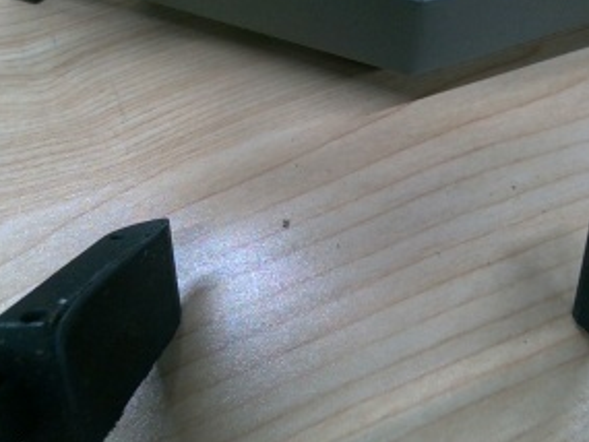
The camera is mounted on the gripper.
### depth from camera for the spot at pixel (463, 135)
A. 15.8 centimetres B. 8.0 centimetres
A

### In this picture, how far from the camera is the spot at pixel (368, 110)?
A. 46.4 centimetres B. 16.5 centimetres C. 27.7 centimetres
B

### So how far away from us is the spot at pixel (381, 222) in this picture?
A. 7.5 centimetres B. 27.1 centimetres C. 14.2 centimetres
C

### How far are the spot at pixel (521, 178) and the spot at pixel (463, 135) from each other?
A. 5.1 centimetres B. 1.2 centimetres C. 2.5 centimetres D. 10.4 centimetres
C

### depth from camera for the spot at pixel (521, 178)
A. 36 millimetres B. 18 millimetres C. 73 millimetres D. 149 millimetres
D

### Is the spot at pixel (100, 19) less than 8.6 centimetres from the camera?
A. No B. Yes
A

